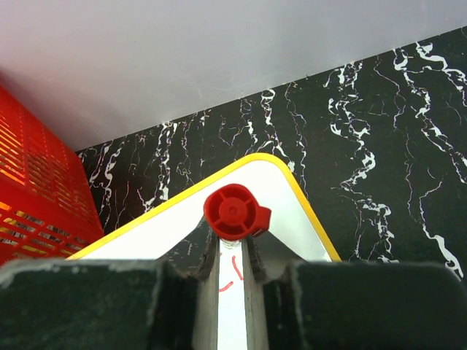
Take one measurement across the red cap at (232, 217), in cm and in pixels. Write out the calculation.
Actual span ≈ 1.6 cm
Opposite edges: (216, 234), (254, 197)
Span in the image = sqrt((254 - 216)^2 + (234 - 197)^2) = 53 px
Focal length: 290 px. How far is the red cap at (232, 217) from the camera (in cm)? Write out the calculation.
Distance from the camera = focal length * actual span / span in the image = 290 * 1.6 / 53 = 8.8 cm
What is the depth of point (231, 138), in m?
0.504
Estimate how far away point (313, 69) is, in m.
0.501
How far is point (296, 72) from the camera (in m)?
0.506
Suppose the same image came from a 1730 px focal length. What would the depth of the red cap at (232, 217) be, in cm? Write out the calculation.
Distance from the camera = focal length * actual span / span in the image = 1730 * 1.6 / 53 = 52.2 cm
